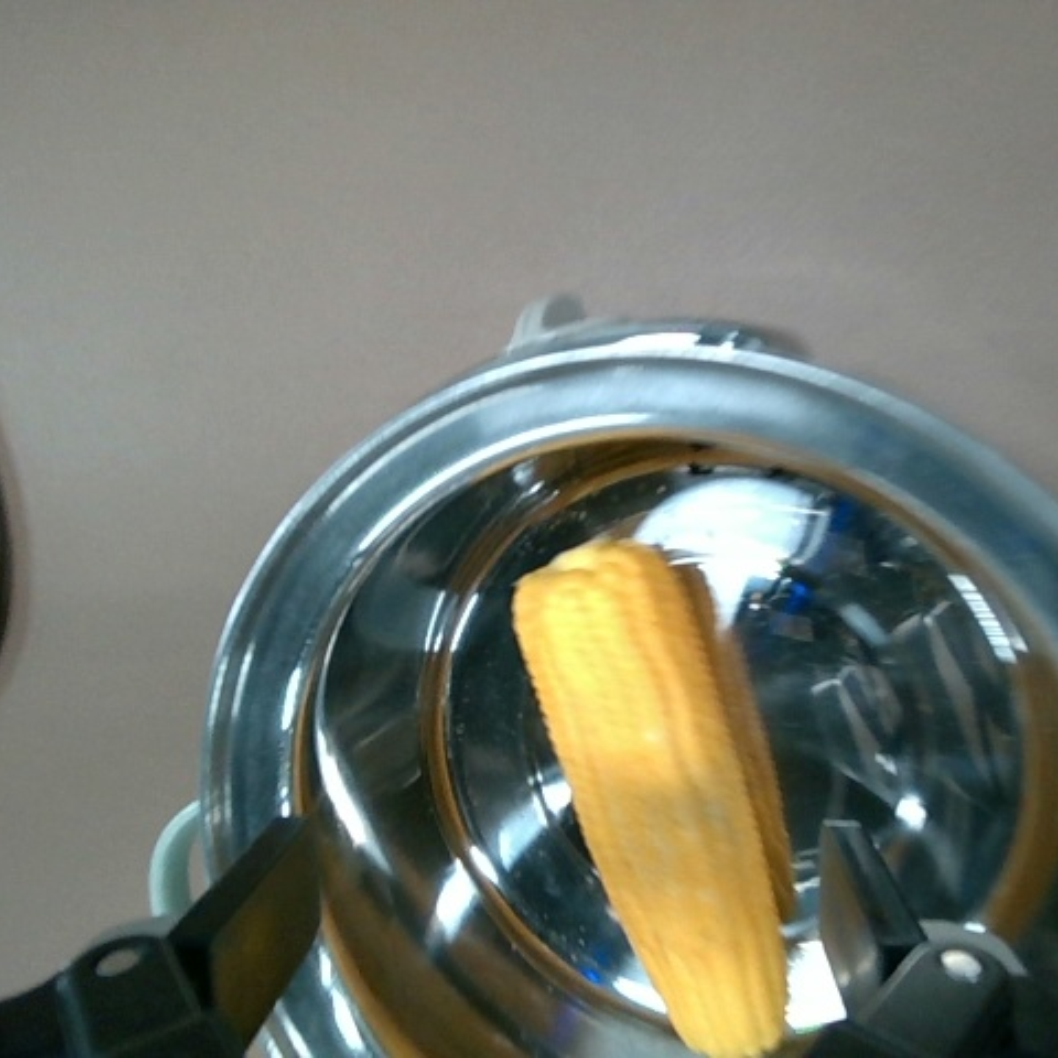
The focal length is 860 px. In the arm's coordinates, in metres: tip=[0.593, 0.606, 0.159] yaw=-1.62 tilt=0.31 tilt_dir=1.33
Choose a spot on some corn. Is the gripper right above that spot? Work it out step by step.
Corn: at (653, 794)
Going straight down, the gripper lands at: (631, 780)
Error right in the picture: about 0.005 m
Error up in the picture: about -0.003 m
Picture right, in the arm's axes = (cos(yaw), sin(yaw)) = (cos(-1.62), sin(-1.62)) = (-0.049, -0.999)
Picture up, in the arm's axes = (-sin(yaw), cos(yaw)) = (0.999, -0.049)
Move = error right * picture right + error up * picture up = 0.005 * (-0.049, -0.999) + (-0.003) * (0.999, -0.049) = (-0.003, -0.005) m
New position = tip + move = (0.593, 0.606) + (-0.003, -0.005) = (0.590, 0.601) m
Length of the move = sqrt((-0.003)^2 + (-0.005)^2) = 0.006 m
Lined up (within 0.02 m)? 0.006 < 0.02, so yes
